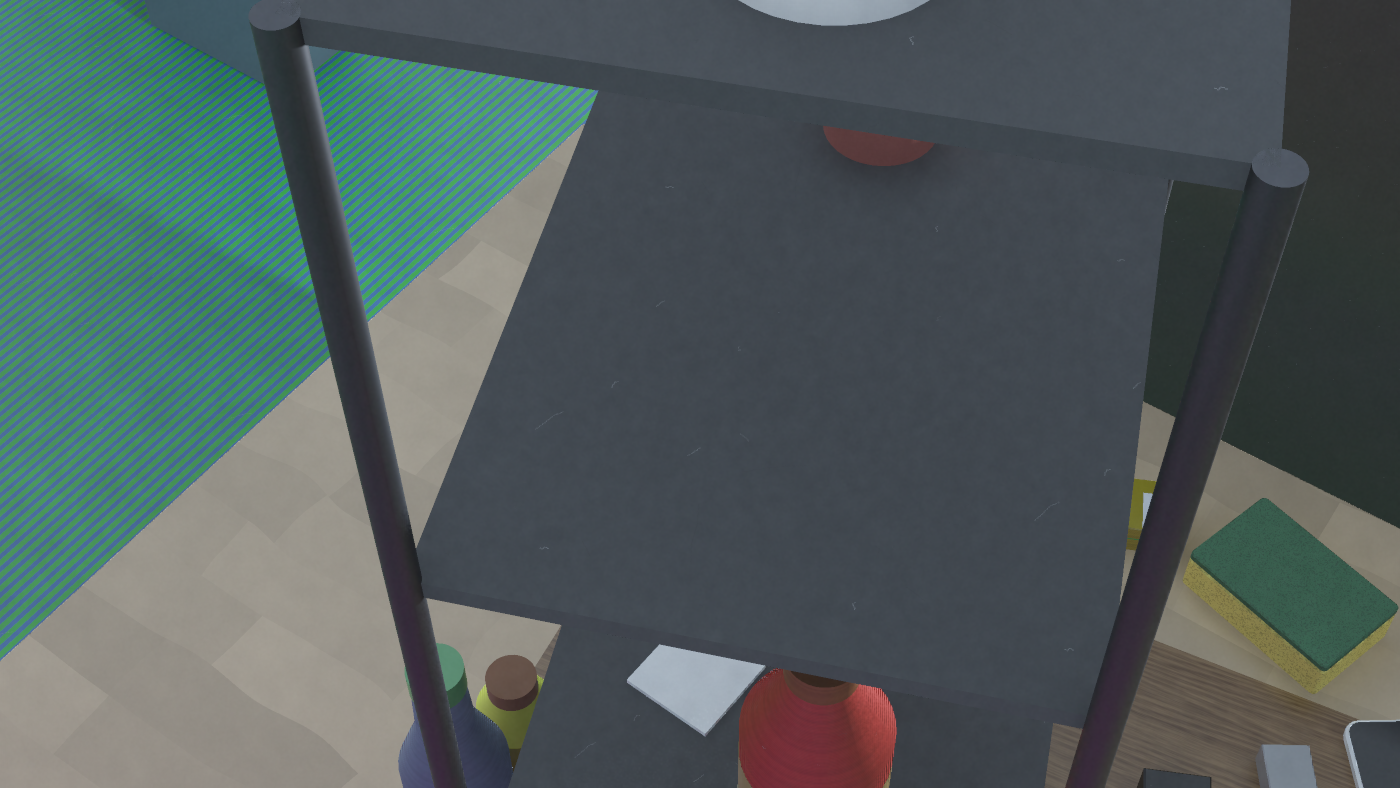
- Say how far the sponge @ column 1289, row 594 is from the tile @ column 693, row 684. [centimeters]
- Best guess: 48 centimetres.
- For the spot at column 1224, row 618 and the tile @ column 693, row 684, which is farther from the camera?
- The spot at column 1224, row 618, it's more distant.
- Who is nearer to the camera, the spot at column 200, row 139 or the sponge @ column 1289, row 594?
- Looks like the sponge @ column 1289, row 594.
- Taking depth into account, what's the distance between the spot at column 200, row 139 and the spot at column 291, row 396, in centimeters?
- Somewhere around 123 centimetres.
- From where this photo was taken, how far away is the spot at column 446, row 440, in centimeters?
- 135 centimetres, roughly.
- Find the distance between the spot at column 1317, row 559 and the camera. [centimeters]
- Somewhere near 124 centimetres.
- camera to the spot at column 1132, row 549 distance pls
[centimeters]
- The depth is 128 centimetres.
- Give the depth of the spot at column 1387, row 602 relative to the camera. [centimeters]
- Close to 122 centimetres.
